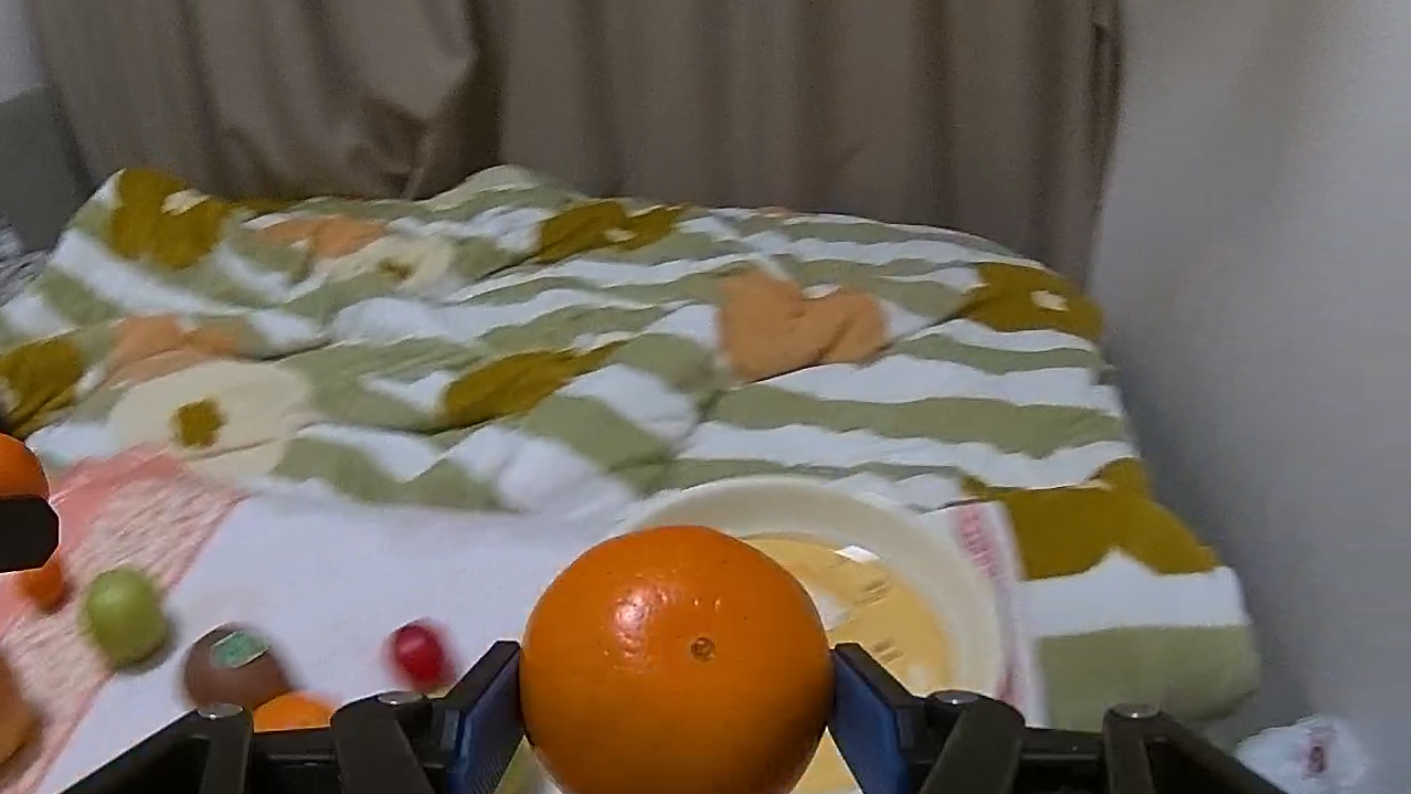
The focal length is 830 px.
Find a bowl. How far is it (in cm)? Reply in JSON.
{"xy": [890, 538], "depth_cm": 41.7}
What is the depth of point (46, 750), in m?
0.32
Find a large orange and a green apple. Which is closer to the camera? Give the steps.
Large orange: at (675, 668), depth ≈ 11.6 cm
Green apple: at (123, 609), depth ≈ 35.7 cm
Comparison: 11.6 < 35.7
Closer: large orange
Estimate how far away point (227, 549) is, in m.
0.45
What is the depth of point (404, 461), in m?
0.81
